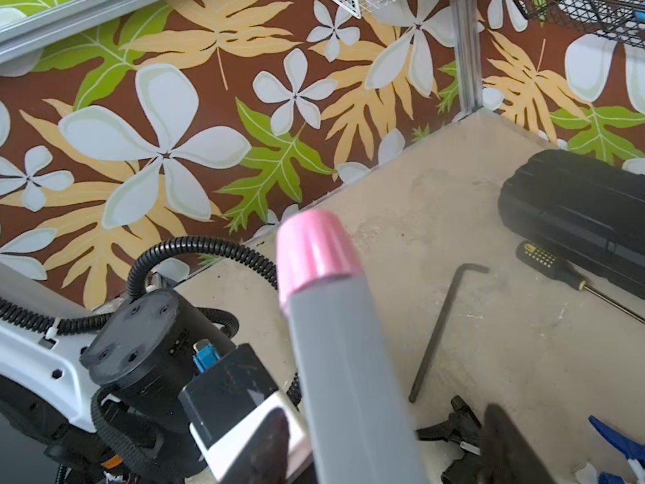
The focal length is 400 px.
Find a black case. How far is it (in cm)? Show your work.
Pixel: (623, 224)
Opposite edges: (582, 268), (629, 172)
Size in pixels = √((629 − 582)² + (268 − 172)²) = 107 px
True size ≈ 14.1 cm
Distance from the camera = focal length × true size ÷ size in pixels = 400 × 14.1 ÷ 107 = 52.7 cm
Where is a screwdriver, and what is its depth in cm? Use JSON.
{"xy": [536, 256], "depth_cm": 55.0}
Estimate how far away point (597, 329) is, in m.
0.485
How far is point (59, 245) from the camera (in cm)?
63.5
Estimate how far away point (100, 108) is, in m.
0.575
